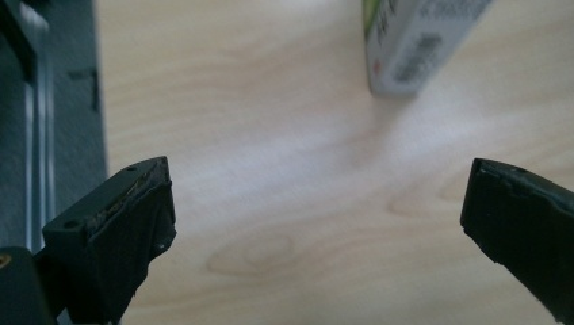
Q1. Pick the nearer of the surface at [443, 149] and the box at [420, 41].
A1. the box at [420, 41]

Q2. Where along the depth axis is the surface at [201, 280], counting from the camera? A rough figure will do.
A2. About 6 inches.

Q3. What is the true 3D distance from the surface at [64, 191] to the box at [420, 41]? A rough figure will do.
A3. About 41 inches apart.

Q4. If you stretched a string from the surface at [201, 280] straight to the surface at [134, 156], how long would it be? A rough figure will do.
A4. 3 inches or so.

Q5. What is the depth value of the surface at [429, 286]? A rough figure will do.
A5. Roughly 5 inches from the viewpoint.

Q6. Find the depth of the surface at [469, 133]. A rough figure will do.
A6. I'd say 6 inches.

